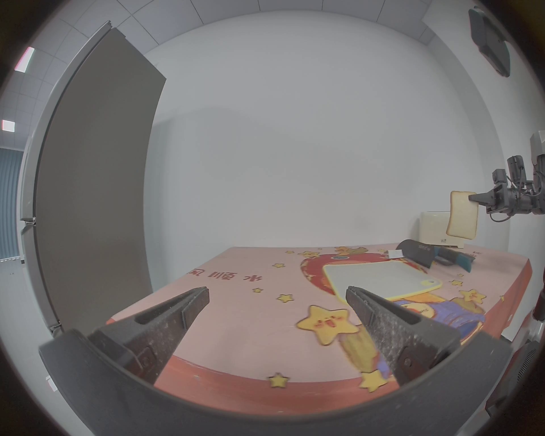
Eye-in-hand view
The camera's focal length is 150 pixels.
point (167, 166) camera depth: 64.5 centimetres
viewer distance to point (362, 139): 60.3 centimetres
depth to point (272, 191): 63.5 centimetres
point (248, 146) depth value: 62.8 centimetres
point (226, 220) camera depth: 64.5 centimetres
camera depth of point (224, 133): 62.8 centimetres
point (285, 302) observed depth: 23.3 centimetres
